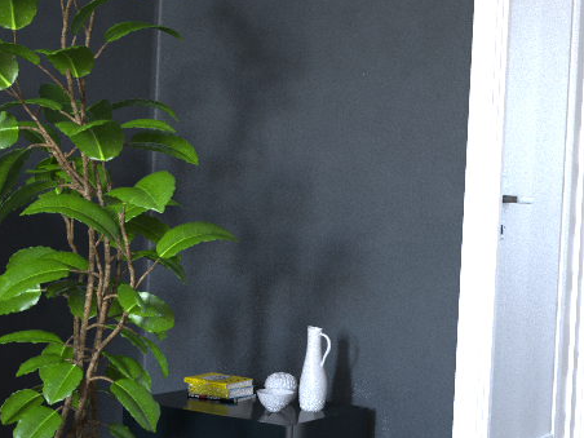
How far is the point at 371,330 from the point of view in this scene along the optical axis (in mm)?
3850

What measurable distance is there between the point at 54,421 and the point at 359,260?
4.27 ft

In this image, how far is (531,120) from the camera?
3.96 metres

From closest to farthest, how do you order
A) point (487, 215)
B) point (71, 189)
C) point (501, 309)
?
point (71, 189)
point (487, 215)
point (501, 309)

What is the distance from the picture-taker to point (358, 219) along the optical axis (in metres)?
3.89

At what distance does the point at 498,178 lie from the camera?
3.57 m

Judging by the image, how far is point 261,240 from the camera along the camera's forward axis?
4.13m

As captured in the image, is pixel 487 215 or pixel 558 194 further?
pixel 558 194

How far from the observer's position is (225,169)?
13.9 ft

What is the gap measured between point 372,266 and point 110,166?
3.53 feet

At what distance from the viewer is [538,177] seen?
4.02 metres

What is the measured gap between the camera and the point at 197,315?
14.1 feet

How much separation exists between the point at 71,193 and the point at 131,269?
53 centimetres

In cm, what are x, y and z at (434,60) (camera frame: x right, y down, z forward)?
(47, -52, 373)

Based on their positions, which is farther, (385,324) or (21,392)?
(385,324)

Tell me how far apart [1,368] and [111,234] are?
46.3 inches

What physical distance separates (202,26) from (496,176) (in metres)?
1.35

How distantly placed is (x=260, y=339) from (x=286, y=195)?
52 cm

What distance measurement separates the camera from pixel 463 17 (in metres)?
3.67

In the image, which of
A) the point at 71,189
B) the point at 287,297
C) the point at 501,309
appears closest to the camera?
the point at 71,189

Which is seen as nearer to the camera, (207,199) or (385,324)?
(385,324)

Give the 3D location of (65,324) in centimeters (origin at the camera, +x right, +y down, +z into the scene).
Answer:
(-79, 37, 413)

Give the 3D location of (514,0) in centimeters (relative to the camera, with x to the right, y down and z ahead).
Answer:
(74, -73, 378)
